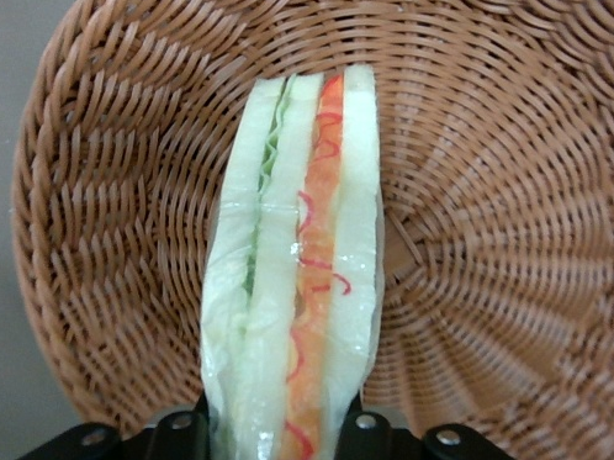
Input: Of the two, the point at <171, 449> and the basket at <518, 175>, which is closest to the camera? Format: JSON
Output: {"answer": "point at <171, 449>"}
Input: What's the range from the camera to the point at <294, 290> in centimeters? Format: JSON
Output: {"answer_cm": 13.5}
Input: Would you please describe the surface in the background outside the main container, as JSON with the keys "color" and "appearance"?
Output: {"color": "grey", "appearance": "plain and smooth"}
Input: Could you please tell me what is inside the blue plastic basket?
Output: The basket is actually brown and woven, and it has a wrapped sandwich in it.
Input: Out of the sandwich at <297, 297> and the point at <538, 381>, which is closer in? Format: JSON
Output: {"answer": "sandwich at <297, 297>"}
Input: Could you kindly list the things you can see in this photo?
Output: I can see a sandwich in clear wrapping, a brown wicker basket, a grey surface and the black gripper fingers.
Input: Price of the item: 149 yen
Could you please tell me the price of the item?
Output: The item costs 149 yen.
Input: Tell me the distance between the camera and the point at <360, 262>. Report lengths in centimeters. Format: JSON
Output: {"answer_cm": 13.8}
